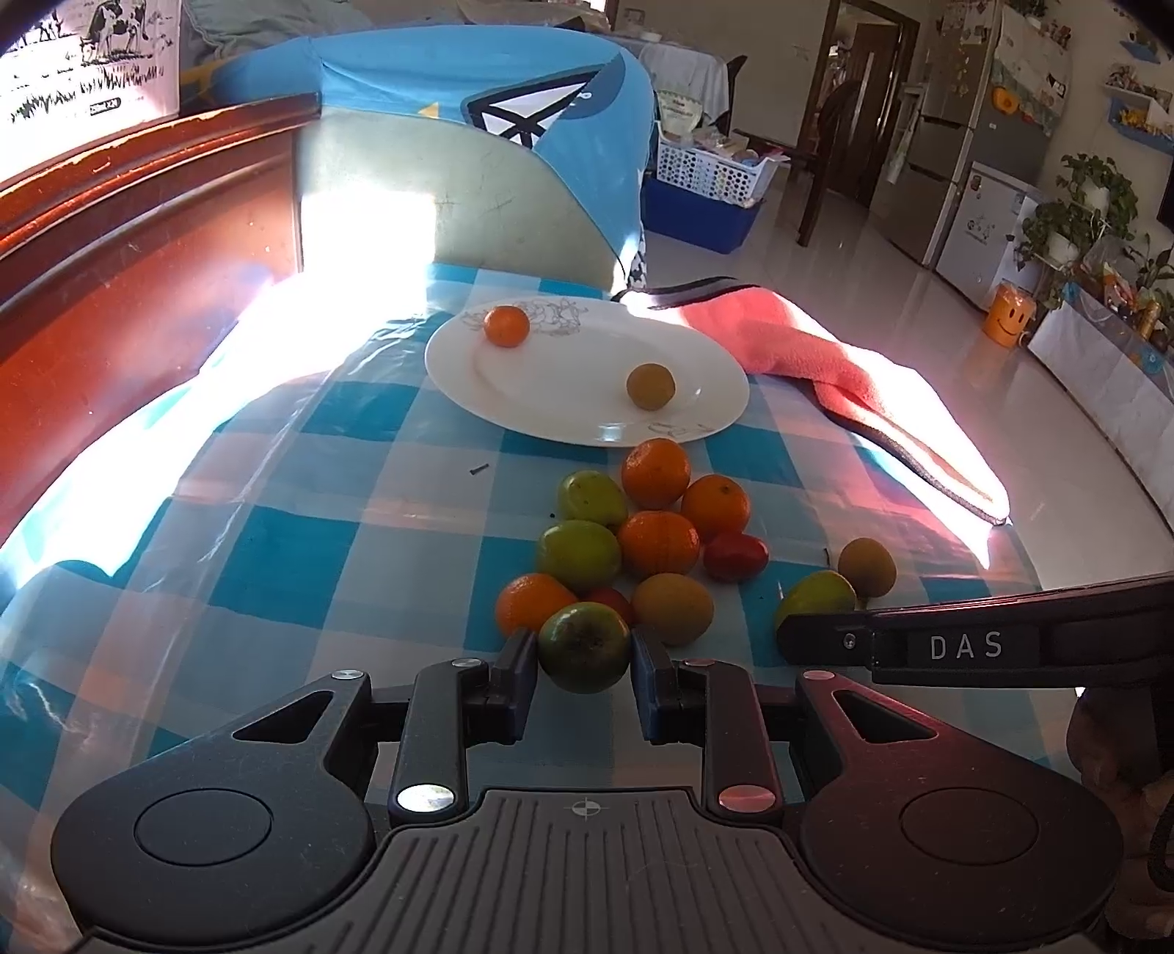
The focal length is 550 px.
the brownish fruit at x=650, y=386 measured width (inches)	1.1
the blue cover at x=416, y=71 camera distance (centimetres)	33.2
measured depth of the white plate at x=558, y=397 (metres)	0.319
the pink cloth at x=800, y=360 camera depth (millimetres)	360
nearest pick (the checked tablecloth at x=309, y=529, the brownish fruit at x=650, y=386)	checked tablecloth
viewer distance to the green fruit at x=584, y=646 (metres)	0.140
